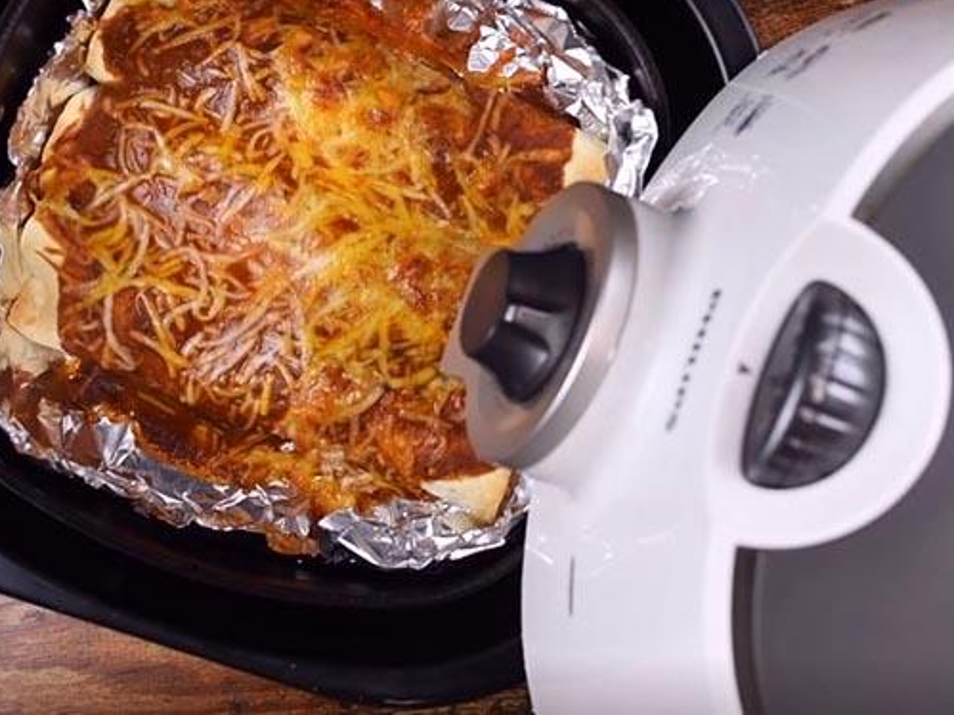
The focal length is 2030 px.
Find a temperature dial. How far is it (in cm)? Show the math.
Pixel: (815, 392)
Edges: (780, 486), (849, 297)
Apparent size = sqrt((849 - 780)**2 + (486 - 297)**2) = 201 px
Physical size ~ 4.0 cm
Depth = focal length * physical size / apparent size = 2030 * 4.0 / 201 = 40.4 cm
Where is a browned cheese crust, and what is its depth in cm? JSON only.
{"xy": [280, 236], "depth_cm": 58.4}
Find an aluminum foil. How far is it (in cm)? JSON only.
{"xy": [274, 503], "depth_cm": 61.0}
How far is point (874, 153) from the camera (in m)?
0.418
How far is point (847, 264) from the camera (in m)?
0.403
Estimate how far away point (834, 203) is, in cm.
41.5
